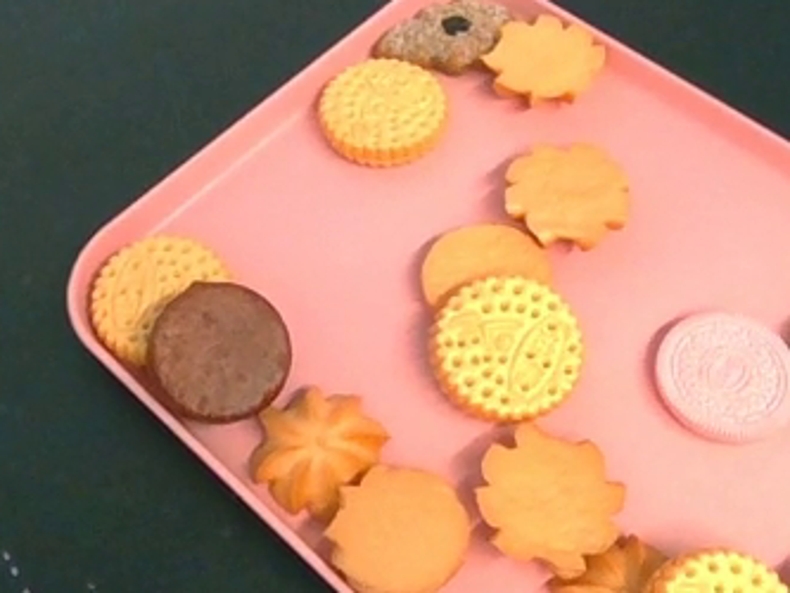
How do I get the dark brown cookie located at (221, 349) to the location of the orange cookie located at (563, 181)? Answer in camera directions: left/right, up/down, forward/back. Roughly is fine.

right by 4 inches, then up by 2 inches, then forward by 1 inch

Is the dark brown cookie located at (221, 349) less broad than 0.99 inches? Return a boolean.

false

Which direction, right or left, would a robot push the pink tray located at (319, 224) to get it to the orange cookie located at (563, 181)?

right

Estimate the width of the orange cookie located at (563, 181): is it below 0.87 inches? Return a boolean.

false

